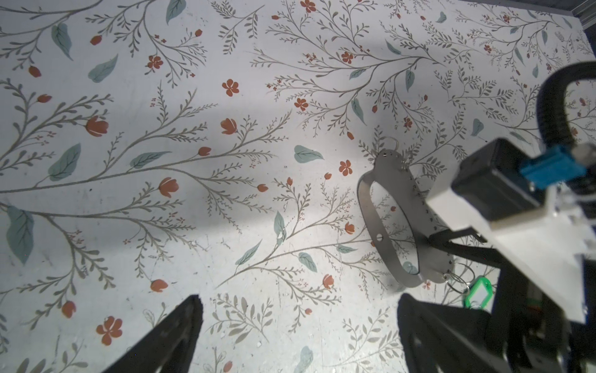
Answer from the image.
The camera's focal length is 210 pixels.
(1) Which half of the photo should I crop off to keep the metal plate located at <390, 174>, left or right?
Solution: left
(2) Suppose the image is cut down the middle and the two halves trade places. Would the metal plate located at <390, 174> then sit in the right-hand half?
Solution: no
